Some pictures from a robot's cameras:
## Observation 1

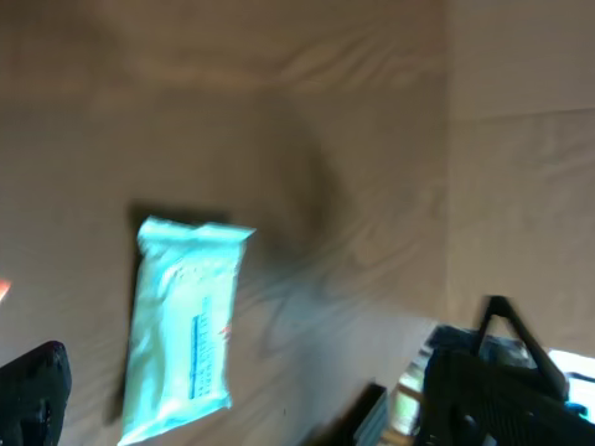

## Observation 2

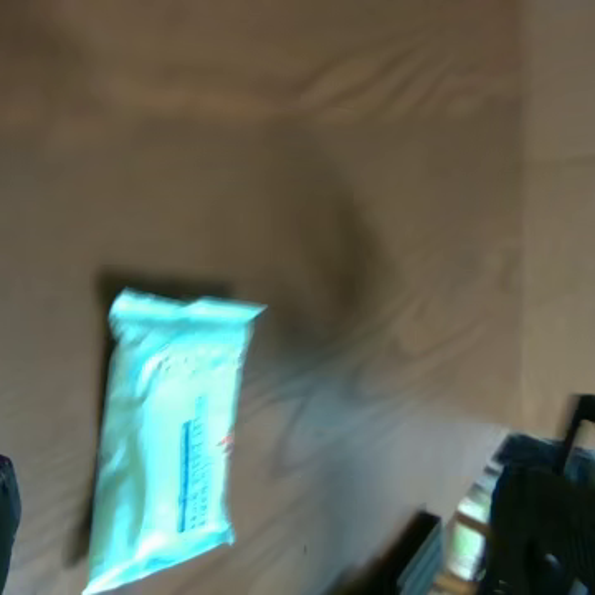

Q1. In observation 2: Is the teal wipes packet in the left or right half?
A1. left

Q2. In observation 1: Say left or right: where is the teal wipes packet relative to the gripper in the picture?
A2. left

